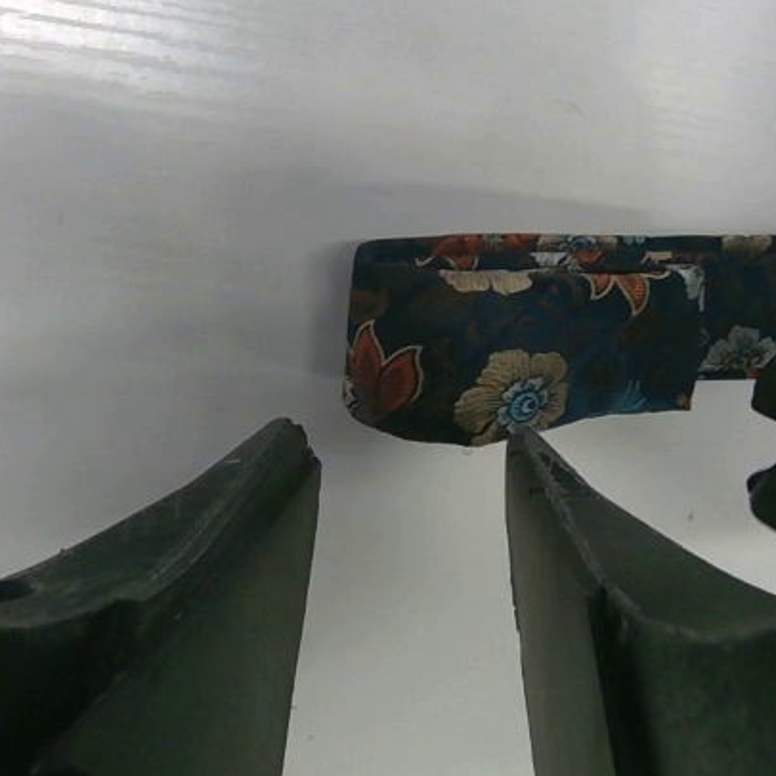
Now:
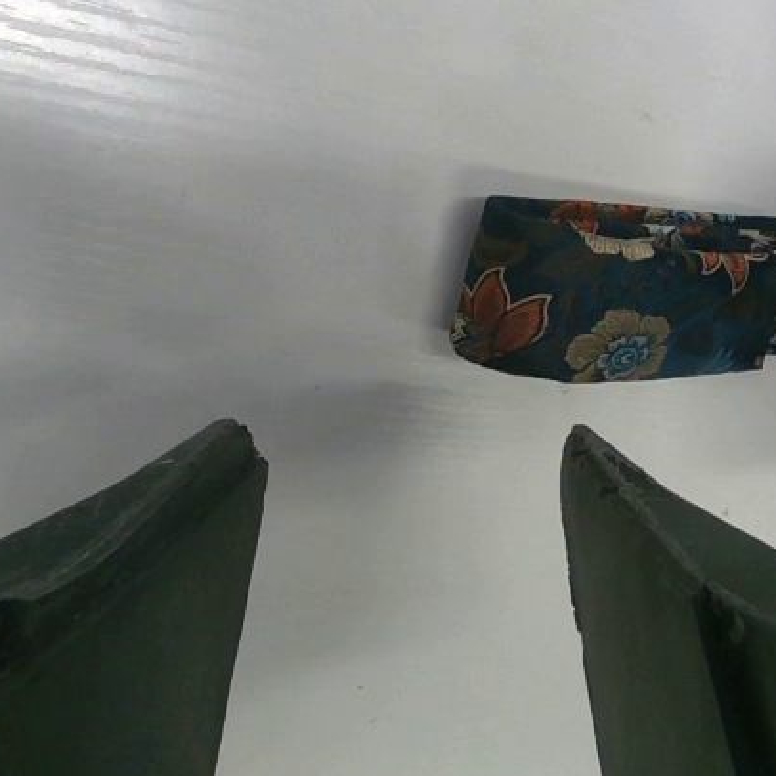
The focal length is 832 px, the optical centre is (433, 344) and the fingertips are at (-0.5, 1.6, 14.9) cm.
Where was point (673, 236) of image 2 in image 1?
[566, 263]
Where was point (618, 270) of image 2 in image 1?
[492, 307]
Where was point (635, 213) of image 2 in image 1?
[525, 242]
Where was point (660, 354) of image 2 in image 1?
[561, 393]
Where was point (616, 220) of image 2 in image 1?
[503, 252]
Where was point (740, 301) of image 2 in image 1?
[644, 323]
